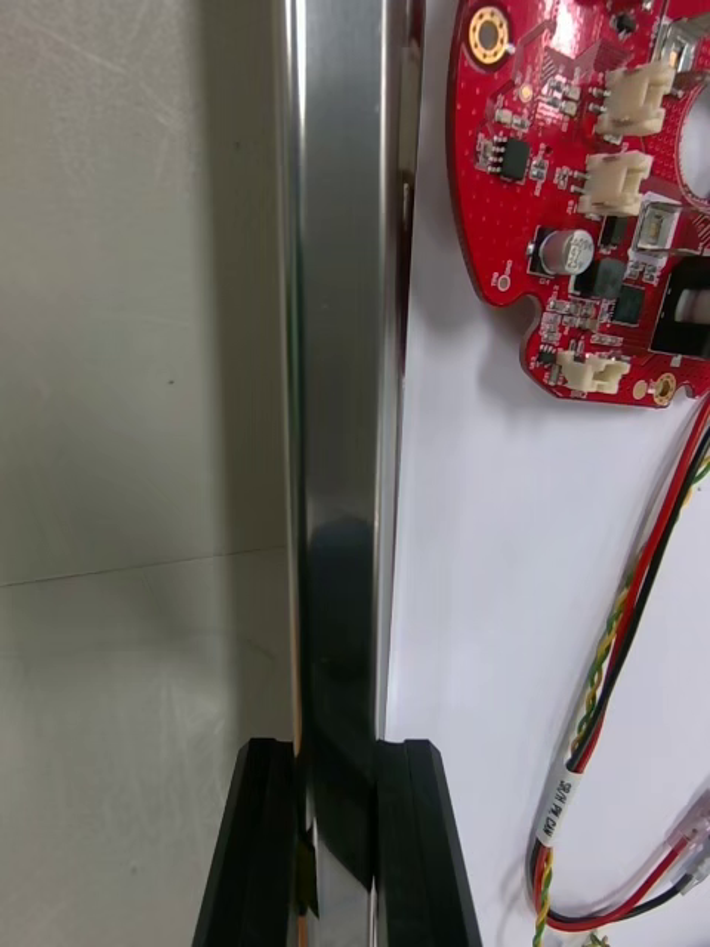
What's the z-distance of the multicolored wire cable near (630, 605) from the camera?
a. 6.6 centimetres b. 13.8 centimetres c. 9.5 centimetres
b. 13.8 centimetres
